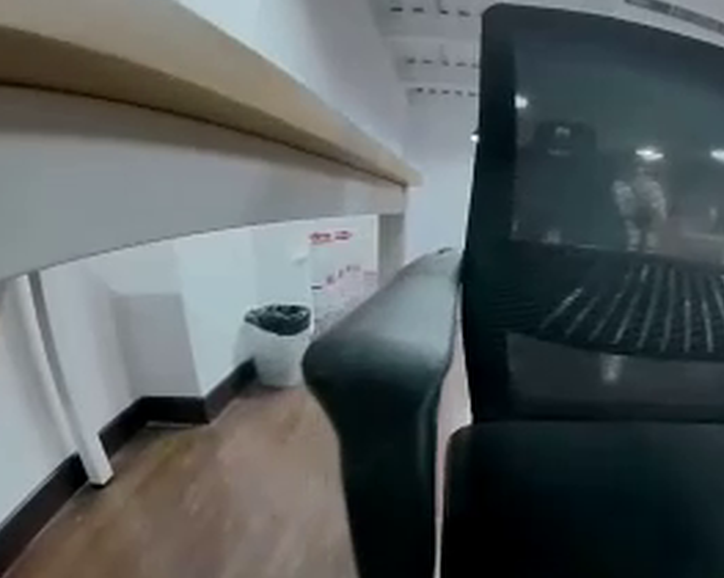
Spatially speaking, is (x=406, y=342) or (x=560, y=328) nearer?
(x=406, y=342)

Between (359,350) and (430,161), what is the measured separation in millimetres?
5260

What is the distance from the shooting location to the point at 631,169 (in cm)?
41.4

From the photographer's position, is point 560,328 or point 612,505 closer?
point 612,505

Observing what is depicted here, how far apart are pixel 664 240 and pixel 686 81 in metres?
0.229

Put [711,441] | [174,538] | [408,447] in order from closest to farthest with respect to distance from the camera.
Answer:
[408,447]
[711,441]
[174,538]

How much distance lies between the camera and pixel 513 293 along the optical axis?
40.8cm

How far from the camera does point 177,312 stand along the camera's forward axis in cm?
142.6

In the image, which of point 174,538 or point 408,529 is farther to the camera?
point 174,538

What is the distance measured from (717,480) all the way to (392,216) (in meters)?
0.685

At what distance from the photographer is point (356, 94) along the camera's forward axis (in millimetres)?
3875

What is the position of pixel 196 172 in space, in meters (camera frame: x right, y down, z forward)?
(-0.071, -0.051, 0.193)

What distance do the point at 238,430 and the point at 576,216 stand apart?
4.394 feet

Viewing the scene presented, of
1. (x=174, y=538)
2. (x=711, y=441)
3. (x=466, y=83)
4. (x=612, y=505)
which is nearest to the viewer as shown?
(x=612, y=505)

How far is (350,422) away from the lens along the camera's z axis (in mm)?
114

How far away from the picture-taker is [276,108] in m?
0.213

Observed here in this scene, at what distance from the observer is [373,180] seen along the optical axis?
53.2cm

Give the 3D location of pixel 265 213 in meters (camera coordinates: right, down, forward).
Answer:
(-0.058, -0.045, 0.271)

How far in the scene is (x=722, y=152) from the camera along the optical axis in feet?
1.282

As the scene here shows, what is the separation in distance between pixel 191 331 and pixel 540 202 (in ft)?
4.243

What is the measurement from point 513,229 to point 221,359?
4.621 ft

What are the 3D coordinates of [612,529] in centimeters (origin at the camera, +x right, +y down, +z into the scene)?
(20.8, 20.6, 27.2)

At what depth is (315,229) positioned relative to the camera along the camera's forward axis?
288.0 cm
